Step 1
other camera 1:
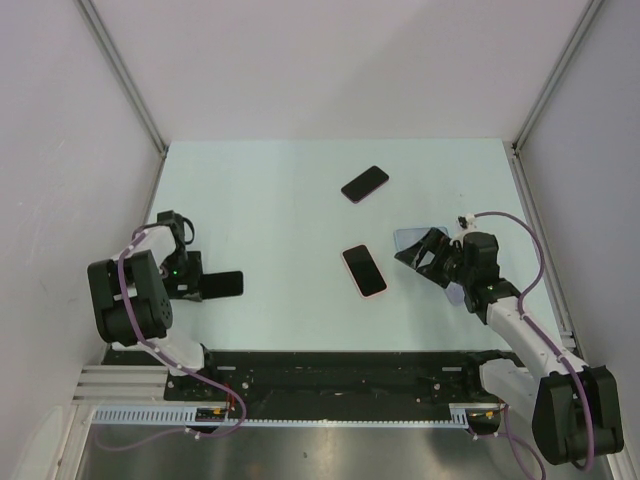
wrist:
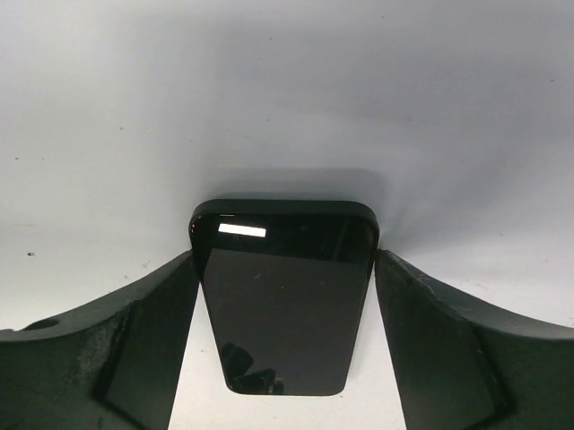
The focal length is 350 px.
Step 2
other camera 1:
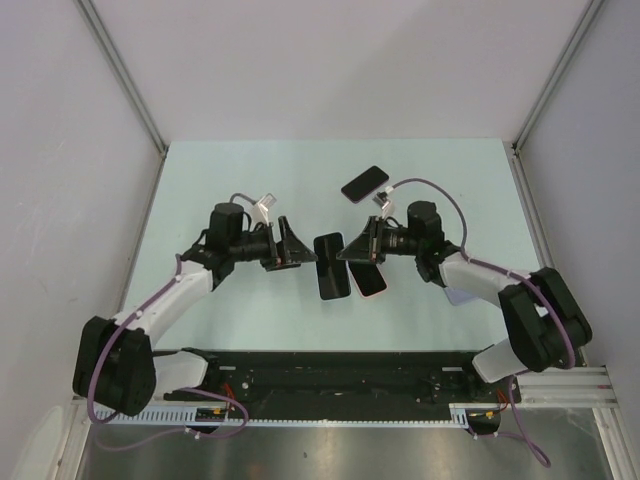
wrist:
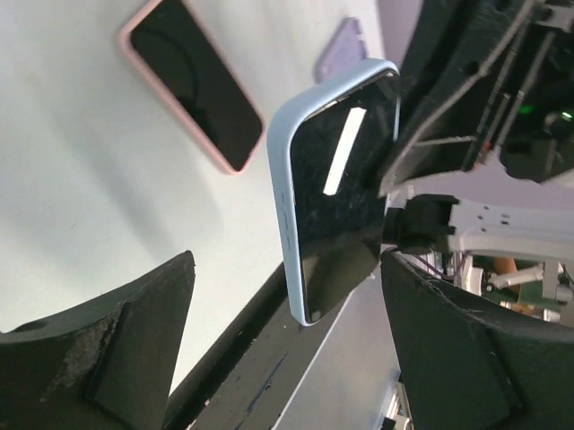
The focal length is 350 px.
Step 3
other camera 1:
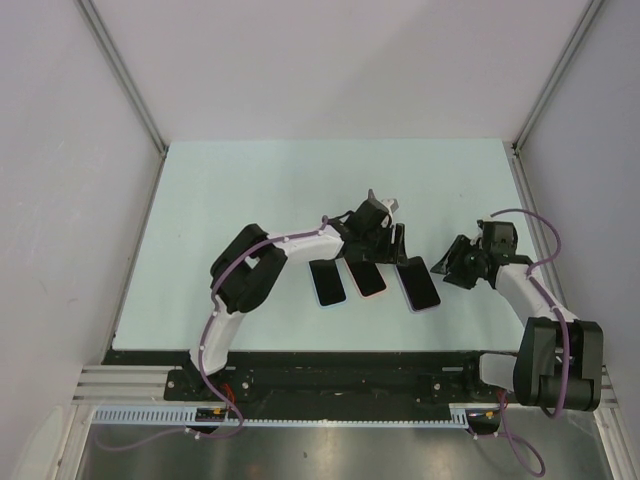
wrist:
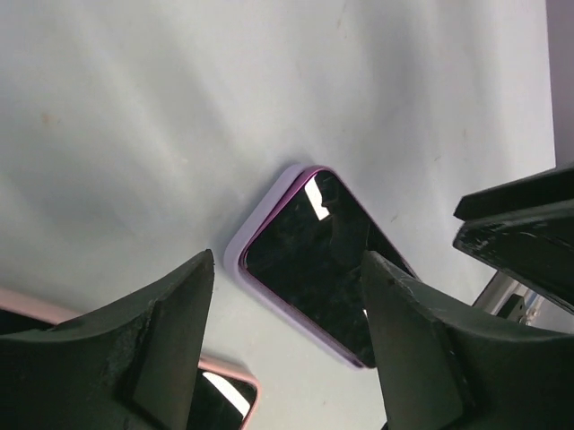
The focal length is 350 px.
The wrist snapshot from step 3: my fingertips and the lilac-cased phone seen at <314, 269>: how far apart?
roughly 5.3cm
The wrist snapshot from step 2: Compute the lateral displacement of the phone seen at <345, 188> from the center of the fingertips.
right: 2.9cm
